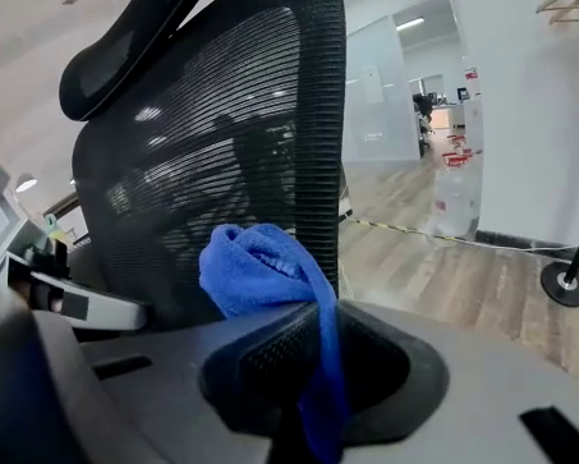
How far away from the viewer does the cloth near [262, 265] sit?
0.115 metres.
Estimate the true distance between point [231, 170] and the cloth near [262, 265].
0.087 metres.
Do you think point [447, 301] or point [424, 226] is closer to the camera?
Point [447, 301].
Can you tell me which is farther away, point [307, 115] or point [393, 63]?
Point [393, 63].
